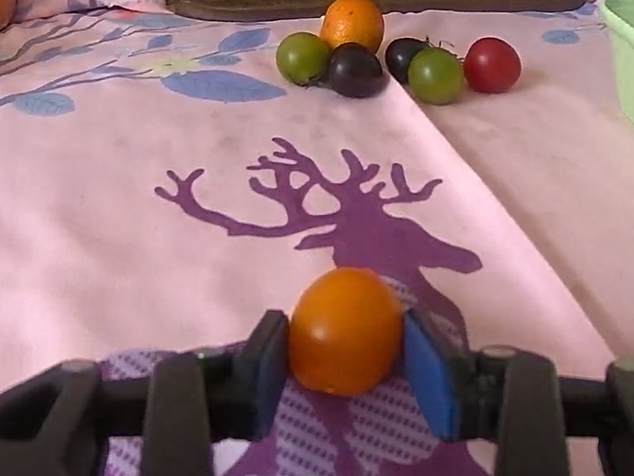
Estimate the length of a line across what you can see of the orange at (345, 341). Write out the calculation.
Actual size ≈ 3.3 cm
Opposite edges: (345, 267), (345, 395)
Size in the image = 395 − 267 = 128 px
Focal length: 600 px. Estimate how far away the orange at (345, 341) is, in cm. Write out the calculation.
Distance from the camera = focal length × actual size ÷ size in the image = 600 × 3.3 ÷ 128 = 15.5 cm
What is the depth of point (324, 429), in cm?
15.0
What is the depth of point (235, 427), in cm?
10.4
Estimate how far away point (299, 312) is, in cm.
15.1
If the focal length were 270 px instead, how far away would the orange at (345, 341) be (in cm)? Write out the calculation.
Distance from the camera = focal length × actual size ÷ size in the image = 270 × 3.3 ÷ 128 = 7.0 cm
